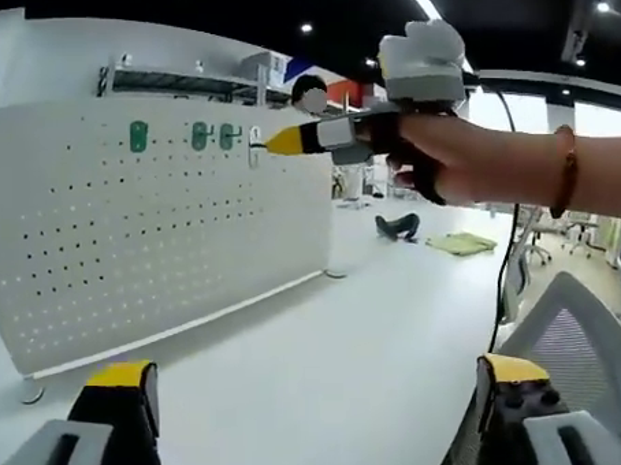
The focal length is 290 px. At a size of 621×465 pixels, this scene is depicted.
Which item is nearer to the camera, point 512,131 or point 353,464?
point 512,131

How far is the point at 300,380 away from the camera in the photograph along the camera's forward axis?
0.34 meters

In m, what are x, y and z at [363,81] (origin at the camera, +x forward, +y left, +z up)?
(4.764, -0.969, 2.784)

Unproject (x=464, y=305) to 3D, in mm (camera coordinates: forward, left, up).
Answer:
(526, -318, -152)

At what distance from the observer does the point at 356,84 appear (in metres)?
4.72

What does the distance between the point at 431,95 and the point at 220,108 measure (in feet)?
1.16

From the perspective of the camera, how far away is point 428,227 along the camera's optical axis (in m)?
1.21

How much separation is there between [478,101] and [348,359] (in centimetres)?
600.8

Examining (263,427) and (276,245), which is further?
(276,245)

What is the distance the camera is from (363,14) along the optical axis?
2851mm

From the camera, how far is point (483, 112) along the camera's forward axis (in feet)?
15.04

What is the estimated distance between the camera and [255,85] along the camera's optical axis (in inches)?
101.51

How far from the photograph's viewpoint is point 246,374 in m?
0.35

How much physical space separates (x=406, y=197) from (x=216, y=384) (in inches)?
83.27

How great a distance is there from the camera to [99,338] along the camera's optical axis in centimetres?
32.5

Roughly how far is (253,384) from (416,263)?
59.7cm

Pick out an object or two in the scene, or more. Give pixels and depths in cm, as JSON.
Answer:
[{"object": "white desk", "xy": [318, 357], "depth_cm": 39.4}]

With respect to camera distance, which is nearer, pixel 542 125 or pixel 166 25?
pixel 166 25
